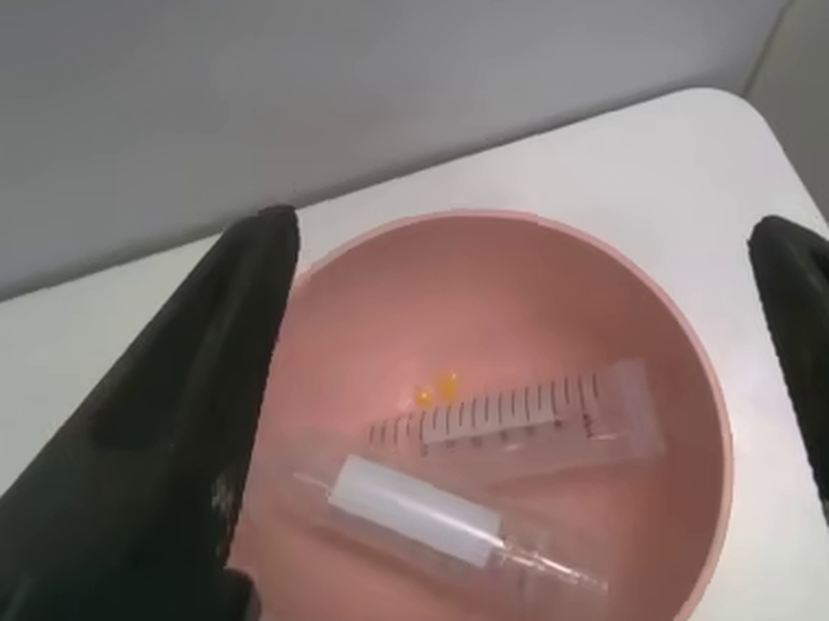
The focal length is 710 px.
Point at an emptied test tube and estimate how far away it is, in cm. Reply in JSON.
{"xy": [567, 423], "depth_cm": 25.7}
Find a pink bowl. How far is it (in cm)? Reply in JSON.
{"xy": [491, 296], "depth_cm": 25.8}
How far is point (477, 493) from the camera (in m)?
0.253
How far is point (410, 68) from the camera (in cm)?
26.3
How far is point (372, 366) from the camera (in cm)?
26.2
